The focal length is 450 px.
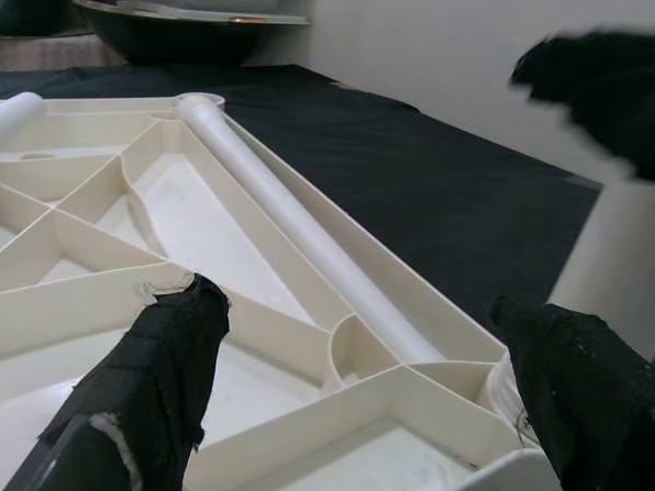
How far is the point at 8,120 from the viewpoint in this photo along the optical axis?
32.3cm

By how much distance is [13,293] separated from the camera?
0.191 m

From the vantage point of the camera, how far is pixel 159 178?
0.360 meters

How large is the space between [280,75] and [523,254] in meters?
0.608

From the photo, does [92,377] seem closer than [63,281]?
Yes

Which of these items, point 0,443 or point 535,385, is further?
point 0,443

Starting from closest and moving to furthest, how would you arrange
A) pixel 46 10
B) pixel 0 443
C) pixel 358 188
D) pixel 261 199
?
pixel 0 443, pixel 261 199, pixel 358 188, pixel 46 10

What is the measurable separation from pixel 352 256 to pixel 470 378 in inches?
4.00

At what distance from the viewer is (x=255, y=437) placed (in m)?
0.151

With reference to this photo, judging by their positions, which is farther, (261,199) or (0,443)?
(261,199)

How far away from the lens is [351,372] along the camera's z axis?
210 millimetres

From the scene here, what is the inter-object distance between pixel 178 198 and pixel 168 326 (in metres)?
0.278

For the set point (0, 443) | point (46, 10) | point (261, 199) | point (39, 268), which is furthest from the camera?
point (46, 10)

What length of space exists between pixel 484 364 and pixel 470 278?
122 mm

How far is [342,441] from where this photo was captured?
177 mm

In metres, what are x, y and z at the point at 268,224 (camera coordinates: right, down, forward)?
(-0.036, -0.013, 0.283)

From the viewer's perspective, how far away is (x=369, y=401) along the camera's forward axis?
179 millimetres

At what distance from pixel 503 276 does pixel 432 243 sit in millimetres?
58

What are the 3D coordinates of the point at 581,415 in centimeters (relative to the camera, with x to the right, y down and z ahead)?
(4.1, 2.8, 7.2)

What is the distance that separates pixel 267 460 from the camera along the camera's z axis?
0.159 metres

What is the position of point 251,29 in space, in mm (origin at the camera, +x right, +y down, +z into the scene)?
(-143, -410, 842)

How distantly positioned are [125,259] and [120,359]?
0.610ft

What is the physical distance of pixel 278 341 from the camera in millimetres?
207
